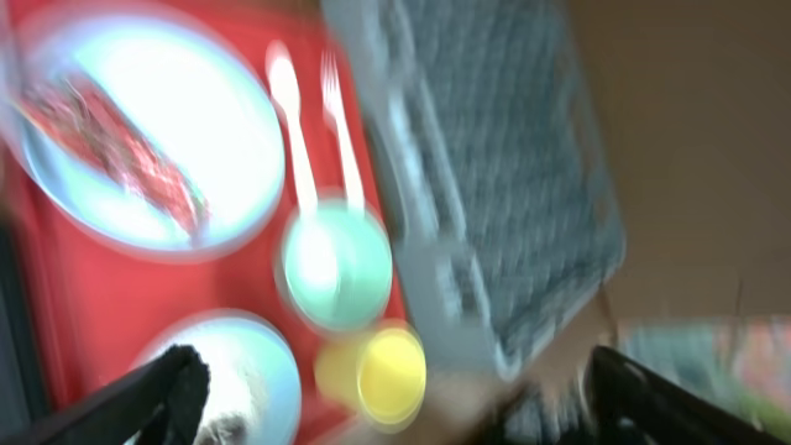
<question>Coming at the red snack wrapper located at (67, 105) from the side opposite the gripper: is that from the right or left in the image? Return JSON.</question>
<answer>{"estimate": "left"}</answer>
<question>Which of the two gets the larger horizontal pixel coordinate, the cup located at (368, 368) or the red snack wrapper located at (67, 105)? Return JSON.</question>
<answer>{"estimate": "the cup"}</answer>
<question>Pushing a blind up over this picture from the bottom, which disappears first: the red snack wrapper located at (67, 105) or the cup located at (368, 368)? Return JSON.</question>
<answer>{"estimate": "the cup"}</answer>
